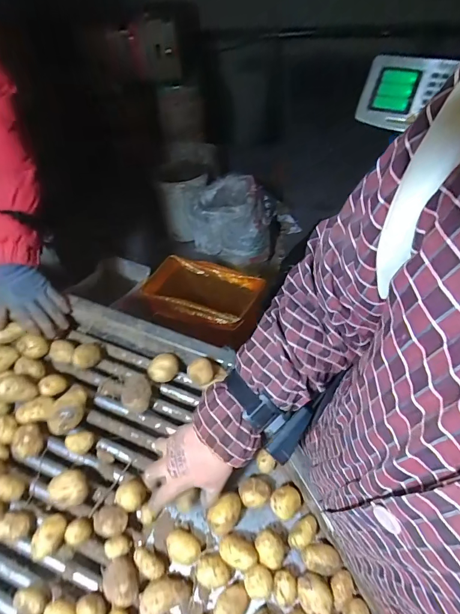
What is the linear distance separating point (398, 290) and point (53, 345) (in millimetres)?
589

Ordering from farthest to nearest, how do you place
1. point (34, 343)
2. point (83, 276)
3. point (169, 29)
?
point (169, 29)
point (83, 276)
point (34, 343)

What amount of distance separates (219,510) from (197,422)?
0.145m

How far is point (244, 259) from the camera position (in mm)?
1768

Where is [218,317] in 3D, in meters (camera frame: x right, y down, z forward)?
(-0.028, 0.027, 0.929)

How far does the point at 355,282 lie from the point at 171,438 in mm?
315

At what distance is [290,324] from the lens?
1.284 feet

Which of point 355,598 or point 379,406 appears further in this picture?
point 355,598

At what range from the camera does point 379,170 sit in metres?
0.289

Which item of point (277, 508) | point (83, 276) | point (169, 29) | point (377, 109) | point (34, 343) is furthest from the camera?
point (169, 29)

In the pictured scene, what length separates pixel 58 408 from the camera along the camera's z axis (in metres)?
0.553

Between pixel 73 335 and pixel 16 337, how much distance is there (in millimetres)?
96

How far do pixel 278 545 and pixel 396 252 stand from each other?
39.2 cm

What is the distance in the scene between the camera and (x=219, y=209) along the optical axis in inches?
63.33

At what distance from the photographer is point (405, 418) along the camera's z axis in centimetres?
21.0

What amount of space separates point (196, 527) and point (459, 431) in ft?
1.427

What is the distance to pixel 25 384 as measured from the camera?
1.846 feet

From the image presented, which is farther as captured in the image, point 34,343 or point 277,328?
point 34,343

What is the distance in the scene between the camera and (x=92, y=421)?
594 millimetres

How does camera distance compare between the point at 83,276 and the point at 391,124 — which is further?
the point at 83,276

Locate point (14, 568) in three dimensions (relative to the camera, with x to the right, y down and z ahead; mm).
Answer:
(-280, 340, 465)

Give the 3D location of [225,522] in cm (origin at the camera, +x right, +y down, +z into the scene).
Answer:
(-0.6, 28.2, 47.2)

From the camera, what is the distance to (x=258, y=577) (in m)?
0.437
